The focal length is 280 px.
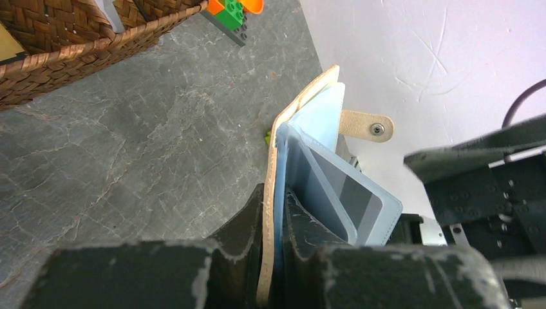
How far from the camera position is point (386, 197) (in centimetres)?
10.6

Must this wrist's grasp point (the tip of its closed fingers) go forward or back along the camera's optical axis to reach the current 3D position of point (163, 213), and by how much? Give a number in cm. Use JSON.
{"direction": "forward", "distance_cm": 9.1}

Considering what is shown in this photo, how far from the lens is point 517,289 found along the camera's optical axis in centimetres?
18.4

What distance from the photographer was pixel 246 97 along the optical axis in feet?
1.250

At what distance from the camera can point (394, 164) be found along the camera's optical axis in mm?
719

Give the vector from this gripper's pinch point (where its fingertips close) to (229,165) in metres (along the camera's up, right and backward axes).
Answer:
(0.007, -0.054, -0.176)

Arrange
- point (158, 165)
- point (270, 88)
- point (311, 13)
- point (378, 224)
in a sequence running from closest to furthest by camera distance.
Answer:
point (378, 224), point (158, 165), point (270, 88), point (311, 13)

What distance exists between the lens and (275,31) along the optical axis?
49.4 centimetres

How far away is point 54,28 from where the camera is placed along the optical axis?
0.528 ft

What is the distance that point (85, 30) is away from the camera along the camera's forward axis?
154mm

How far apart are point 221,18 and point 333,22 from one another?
39.3 centimetres

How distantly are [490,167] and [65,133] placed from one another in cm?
30.8

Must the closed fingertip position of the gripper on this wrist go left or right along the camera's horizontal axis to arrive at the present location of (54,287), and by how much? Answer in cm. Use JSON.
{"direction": "left", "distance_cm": 2.3}

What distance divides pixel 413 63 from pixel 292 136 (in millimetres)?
604

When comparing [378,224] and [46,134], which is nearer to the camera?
[378,224]

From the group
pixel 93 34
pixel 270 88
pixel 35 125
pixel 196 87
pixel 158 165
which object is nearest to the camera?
pixel 93 34

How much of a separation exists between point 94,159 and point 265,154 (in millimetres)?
224

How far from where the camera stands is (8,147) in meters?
0.163

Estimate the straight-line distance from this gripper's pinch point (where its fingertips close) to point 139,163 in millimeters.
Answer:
139

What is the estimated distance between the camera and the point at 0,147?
0.526 feet

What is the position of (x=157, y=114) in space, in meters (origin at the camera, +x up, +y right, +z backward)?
(0.038, -0.110, -0.255)

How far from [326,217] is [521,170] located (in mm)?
183

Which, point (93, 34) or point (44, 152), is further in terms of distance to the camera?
point (44, 152)

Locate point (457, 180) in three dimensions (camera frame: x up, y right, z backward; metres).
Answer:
(-0.020, 0.141, -0.217)

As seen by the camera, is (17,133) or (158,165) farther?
(158,165)

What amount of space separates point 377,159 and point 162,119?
603mm

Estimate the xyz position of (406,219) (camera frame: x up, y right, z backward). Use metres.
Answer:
(-0.101, 0.205, -0.440)
